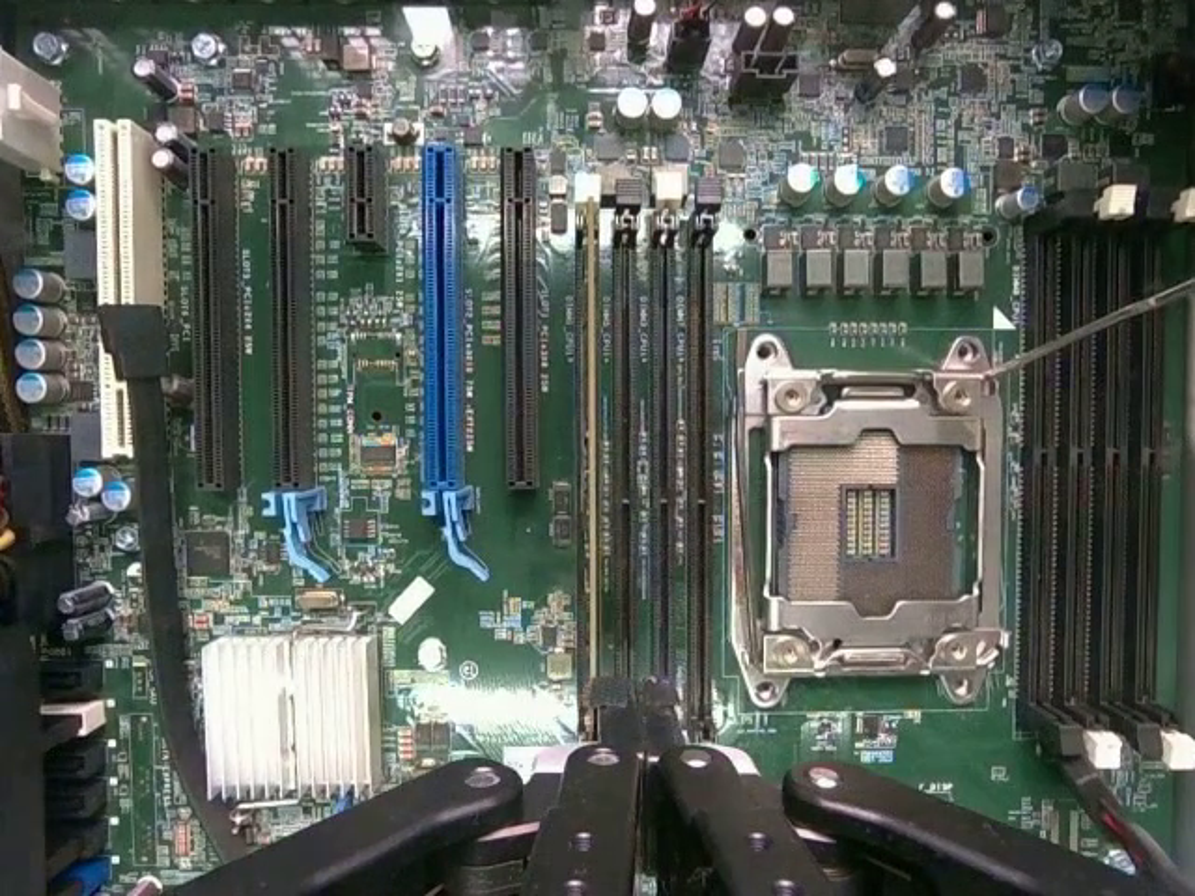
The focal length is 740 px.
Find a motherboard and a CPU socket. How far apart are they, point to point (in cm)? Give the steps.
Motherboard: pixel (579, 336), depth ≈ 20.2 cm
CPU socket: pixel (878, 583), depth ≈ 20.3 cm
Gap across the image ≈ 10.7 cm
Depth gap = 20.3 − 20.2 = 0.1 cm
Straight-line distance = √(gap across the image² + depth gap²) = √(10.7² + 0.1²) = 10.7 cm
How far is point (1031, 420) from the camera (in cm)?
20.5
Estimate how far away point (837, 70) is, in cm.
20.2
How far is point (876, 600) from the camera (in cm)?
20.3
